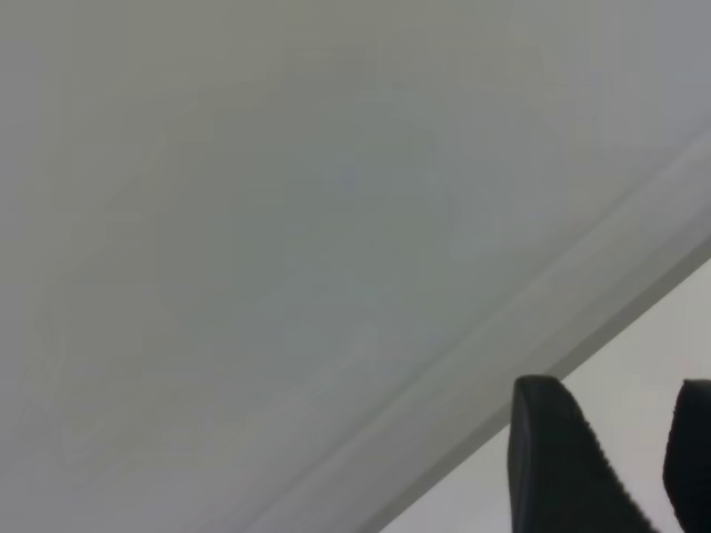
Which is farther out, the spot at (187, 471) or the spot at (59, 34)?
The spot at (187, 471).
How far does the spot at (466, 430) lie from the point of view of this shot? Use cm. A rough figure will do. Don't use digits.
Fifty-five centimetres.
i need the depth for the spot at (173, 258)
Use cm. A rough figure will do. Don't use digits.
Thirty-eight centimetres.
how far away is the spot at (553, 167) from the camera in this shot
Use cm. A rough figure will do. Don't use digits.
Fifty centimetres.
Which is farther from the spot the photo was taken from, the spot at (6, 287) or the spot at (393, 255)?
The spot at (393, 255).
